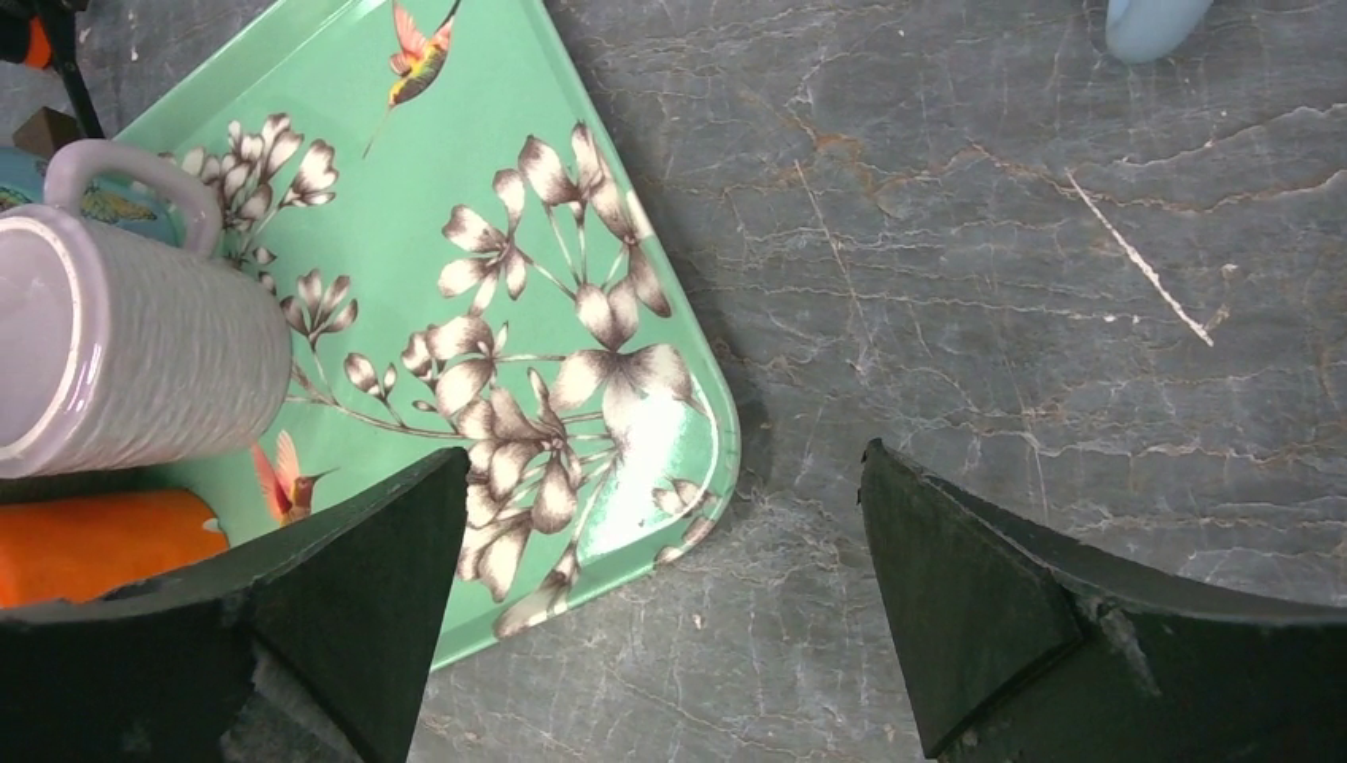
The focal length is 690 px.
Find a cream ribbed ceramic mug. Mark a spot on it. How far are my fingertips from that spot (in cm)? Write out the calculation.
Where the fingertips would meet: pixel (662, 461), depth ≈ 15.0 cm
Cream ribbed ceramic mug: pixel (142, 329), depth ≈ 24.7 cm
Ahead = object depth - fingertip depth = 24.7 - 15.0 = 9.7 cm
Right of the fingertips ≈ -19.0 cm
Down from the fingertips ≈ -3.6 cm
Total distance = √(ahead² + right² + down²) = √(9.7² + (-19.0)² + (-3.6)²) = 21.6 cm
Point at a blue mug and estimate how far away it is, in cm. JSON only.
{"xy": [115, 205], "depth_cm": 32.3}
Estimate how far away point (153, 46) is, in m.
0.37
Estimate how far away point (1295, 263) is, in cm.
20.0
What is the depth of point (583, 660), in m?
0.26
